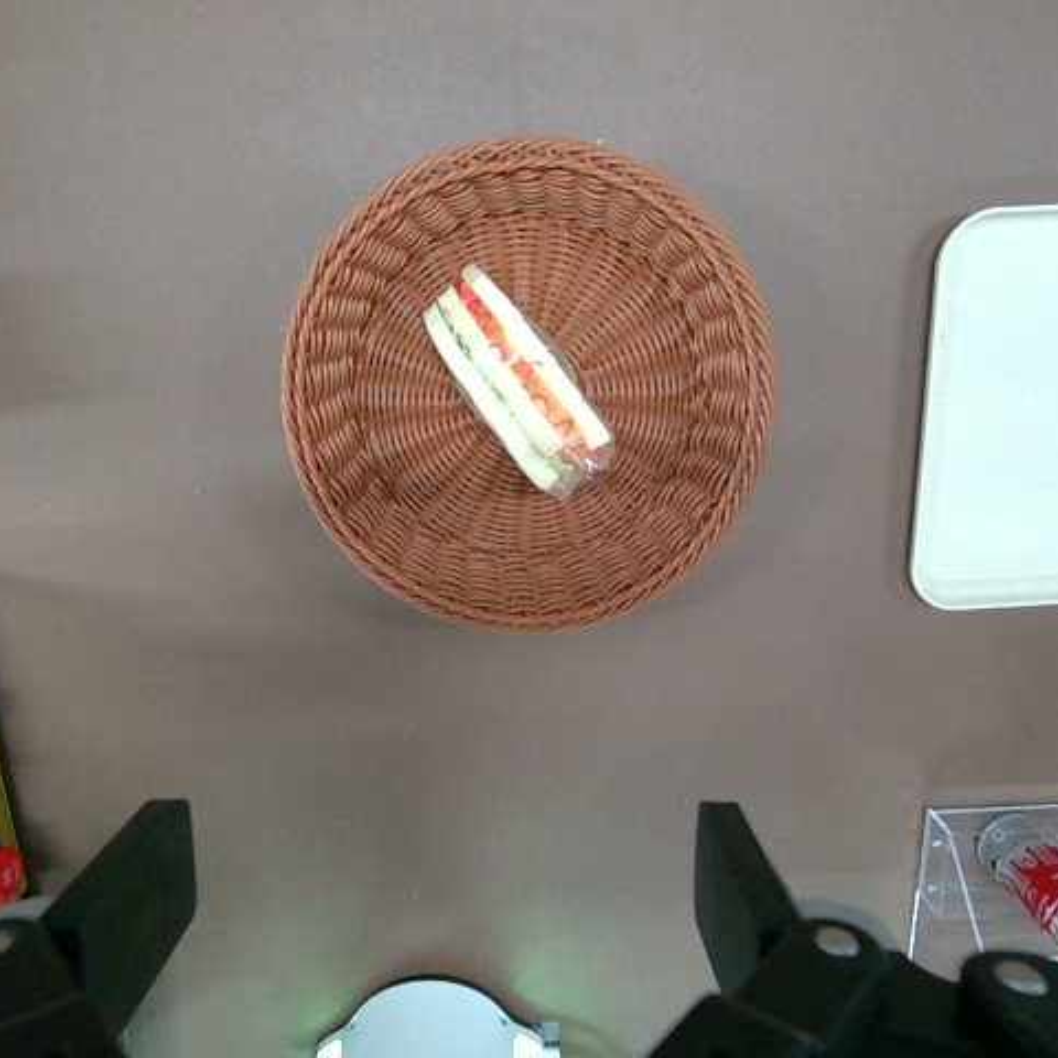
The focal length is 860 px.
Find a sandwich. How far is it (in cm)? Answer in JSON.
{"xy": [516, 380], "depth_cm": 46.6}
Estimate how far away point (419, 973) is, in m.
0.700
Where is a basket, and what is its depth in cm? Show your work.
Location: (675, 516)
Edge pixels: (516, 630), (539, 137)
Span in the image = sqrt((539 - 516)^2 + (630 - 137)^2) = 494 px
True span ≈ 29.0 cm
Depth = focal length * true span / span in the image = 860 * 29.0 / 494 = 50.5 cm
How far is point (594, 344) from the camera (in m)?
0.530
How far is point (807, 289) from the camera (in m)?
0.544
